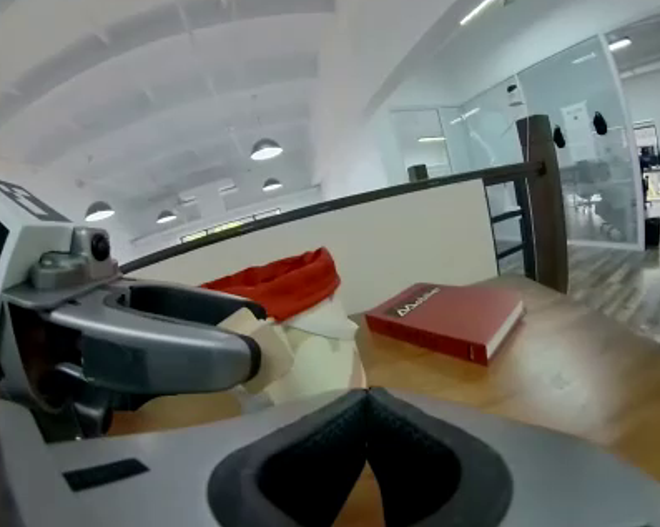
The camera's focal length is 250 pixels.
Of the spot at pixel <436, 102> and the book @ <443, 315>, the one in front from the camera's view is the book @ <443, 315>.
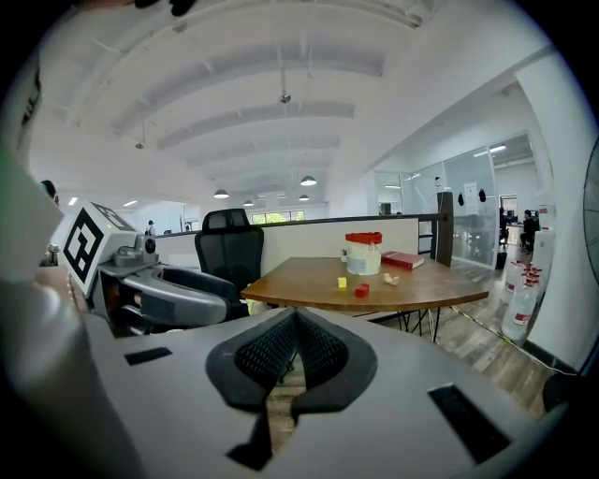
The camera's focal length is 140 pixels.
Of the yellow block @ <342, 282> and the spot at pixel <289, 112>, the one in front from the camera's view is the yellow block @ <342, 282>.
